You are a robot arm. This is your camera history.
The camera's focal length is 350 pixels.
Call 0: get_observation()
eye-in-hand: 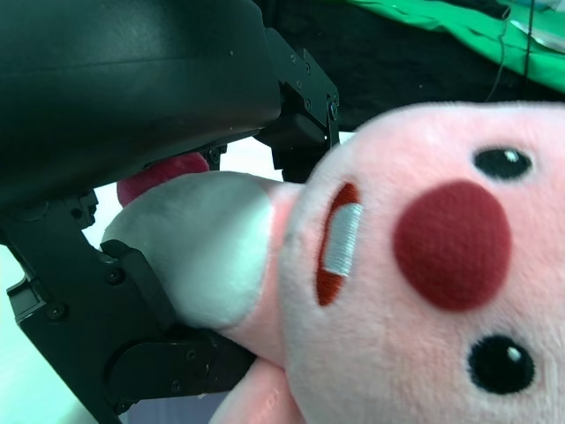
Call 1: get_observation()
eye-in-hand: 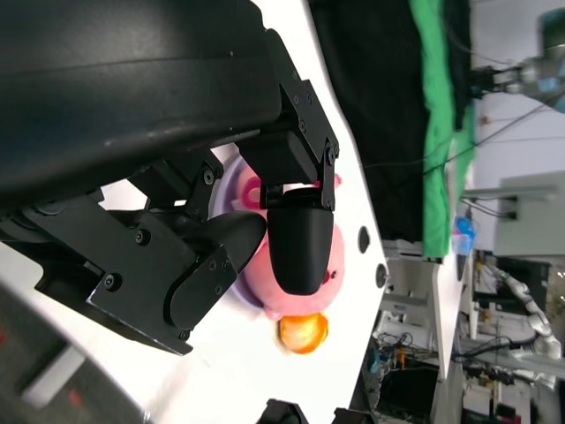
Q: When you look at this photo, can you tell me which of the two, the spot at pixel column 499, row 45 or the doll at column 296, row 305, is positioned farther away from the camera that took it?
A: The spot at pixel column 499, row 45.
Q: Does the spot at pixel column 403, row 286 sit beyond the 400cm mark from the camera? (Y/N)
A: N.
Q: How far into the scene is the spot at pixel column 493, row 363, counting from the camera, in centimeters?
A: 251.9cm.
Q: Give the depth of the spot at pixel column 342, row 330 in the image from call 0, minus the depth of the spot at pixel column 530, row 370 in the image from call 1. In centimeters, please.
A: -229.1cm.
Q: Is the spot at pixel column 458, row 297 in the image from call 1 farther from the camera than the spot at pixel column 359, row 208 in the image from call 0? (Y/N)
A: Y.
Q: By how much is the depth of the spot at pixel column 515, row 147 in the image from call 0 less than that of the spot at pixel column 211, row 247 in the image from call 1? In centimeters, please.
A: 4.4cm.
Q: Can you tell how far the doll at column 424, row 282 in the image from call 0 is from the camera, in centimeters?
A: 6.3cm.
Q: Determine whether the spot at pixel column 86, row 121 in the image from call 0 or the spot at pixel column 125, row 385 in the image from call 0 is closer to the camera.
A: The spot at pixel column 86, row 121 in the image from call 0.
